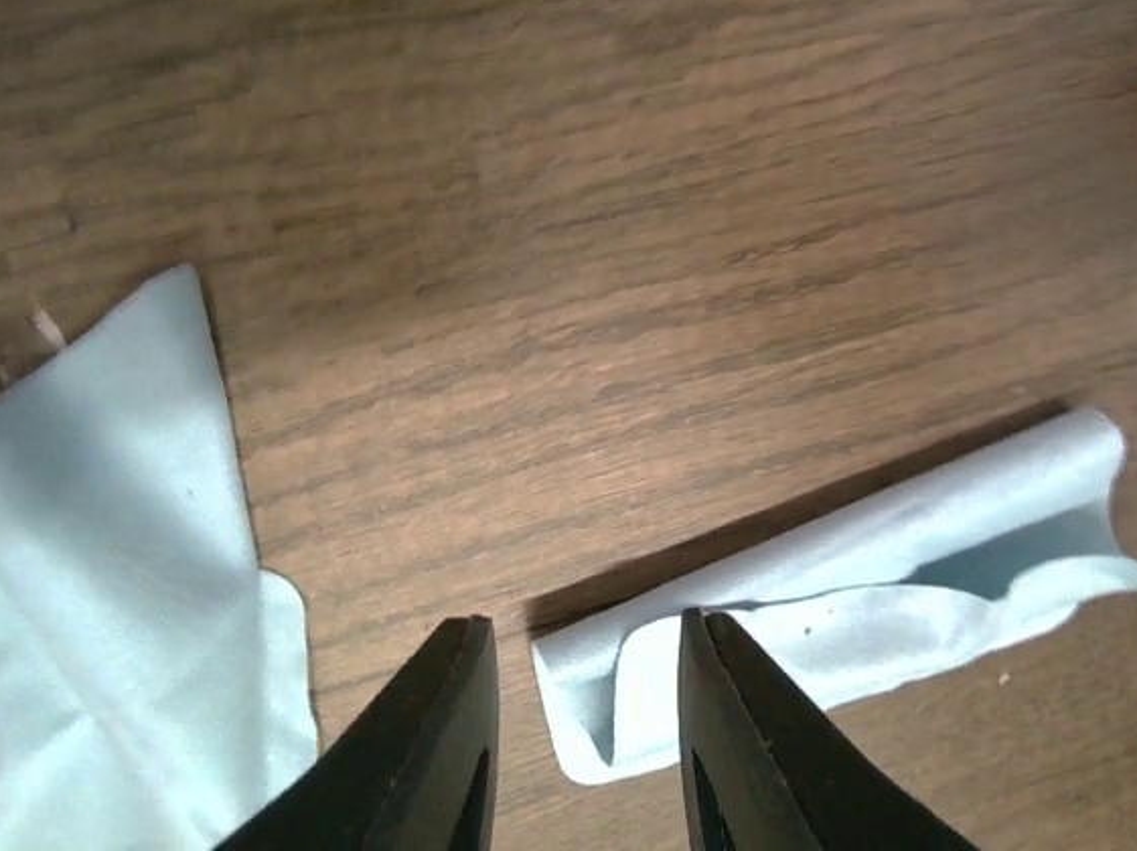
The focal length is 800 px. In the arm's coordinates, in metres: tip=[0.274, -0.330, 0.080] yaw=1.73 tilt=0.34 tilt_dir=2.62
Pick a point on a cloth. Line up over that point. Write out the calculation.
Cloth: pixel (969, 558)
Spot straight below the gripper: (512, 481)
Offset right in the picture ≈ 0.104 m
Offset up in the picture ≈ -0.025 m
Picture right, in the arm's axes = (cos(yaw), sin(yaw)) = (cos(1.73), sin(1.73)) = (-0.159, 0.987)
Picture up, in the arm's axes = (-sin(yaw), cos(yaw)) = (-0.987, -0.159)
Move = offset right · picture right + offset up · picture up = 0.104 · (-0.159, 0.987) + (-0.025) · (-0.987, -0.159) = (0.008, 0.107) m
New position = tip + move = (0.274, -0.330) + (0.008, 0.107) = (0.282, -0.223) m
Length of the move = √(0.008² + 0.107²) = 0.107 m
Already lined up (within 0.02 m)? 0.107 ≥ 0.02, so no
